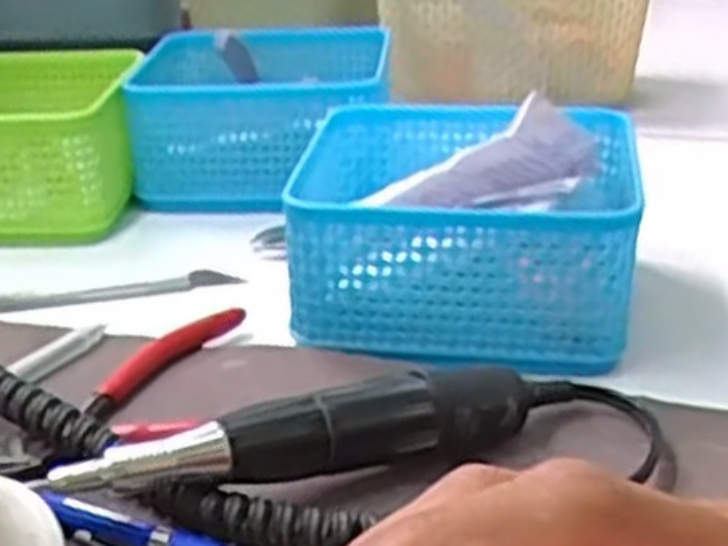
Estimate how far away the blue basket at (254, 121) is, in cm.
63.1
